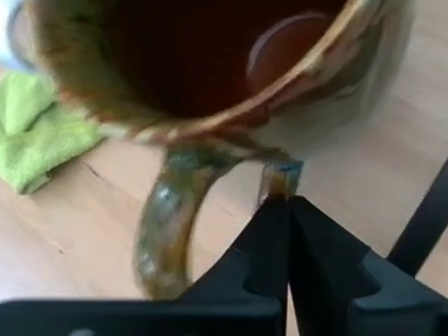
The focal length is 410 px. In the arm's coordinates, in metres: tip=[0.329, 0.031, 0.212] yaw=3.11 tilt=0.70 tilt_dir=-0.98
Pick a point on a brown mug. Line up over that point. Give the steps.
Brown mug: pixel (324, 91)
Spot straight below the gripper: (354, 213)
Offset right in the picture ≈ 0.016 m (measured parallel to the ground, though from here the point appears left of the landing spot)
Offset up in the picture ≈ 0.024 m
Picture right, in the arm's axes = (cos(yaw), sin(yaw)) = (cos(3.11), sin(3.11)) = (-1.000, 0.032)
Picture up, in the arm's axes = (-sin(yaw), cos(yaw)) = (-0.032, -1.000)
Move = offset right * picture right + offset up * picture up = 0.016 * (-1.000, 0.032) + 0.024 * (-0.032, -1.000) = (-0.017, -0.023) m
Goal = tip + move = (0.329, 0.031) + (-0.017, -0.023) = (0.312, 0.008) m
Distance to move = sqrt((-0.017)^2 + (-0.023)^2) = 0.029 m
Already lined up (within 0.02 m)? 0.029 >= 0.02, so no
